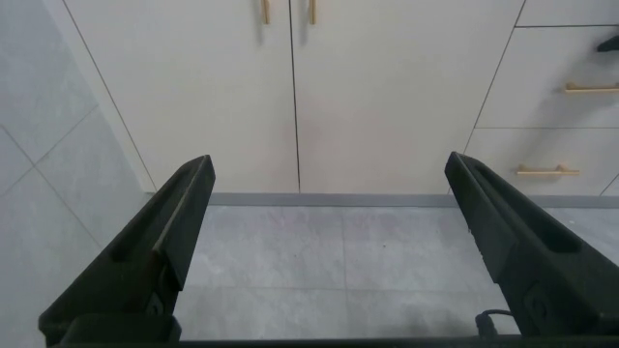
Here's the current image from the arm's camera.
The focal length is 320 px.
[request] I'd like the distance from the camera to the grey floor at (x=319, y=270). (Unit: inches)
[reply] 34.5 in
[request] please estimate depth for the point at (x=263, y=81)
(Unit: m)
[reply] 0.684 m
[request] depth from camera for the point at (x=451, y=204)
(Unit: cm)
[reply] 100.3 cm
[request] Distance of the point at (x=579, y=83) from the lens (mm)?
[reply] 664 mm
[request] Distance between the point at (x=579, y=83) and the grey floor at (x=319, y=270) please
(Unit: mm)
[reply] 751 mm
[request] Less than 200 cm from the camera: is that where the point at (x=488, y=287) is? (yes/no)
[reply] yes
